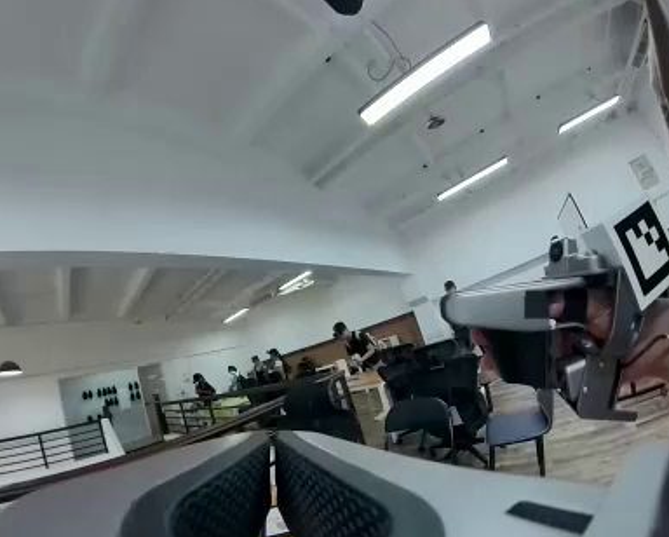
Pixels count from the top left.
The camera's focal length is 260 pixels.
What's the depth to the spot at pixel (x=256, y=325)? Reply in plain English.

The camera is 6.36 m from the spot at pixel (x=256, y=325).

Along the viewing direction, how far away is the spot at pixel (x=328, y=319)? Reply in plain English.

It's 6.09 m away.

Could you estimate how far the spot at pixel (x=162, y=95) is from the camera? Reply in plain English.

Maybe 1.89 m.

Identify whichever of the spot at pixel (x=47, y=391) and the spot at pixel (x=424, y=408) lies farther from the camera. Reply in plain English.

I'd go with the spot at pixel (x=47, y=391).

How far apart, point to point, are the spot at pixel (x=47, y=391) and the spot at pixel (x=256, y=325)? Reply in plain English.

~5.33 m

Would you say the spot at pixel (x=255, y=178) lies more than 1.5 m from where the camera is? Reply YES or NO.

YES

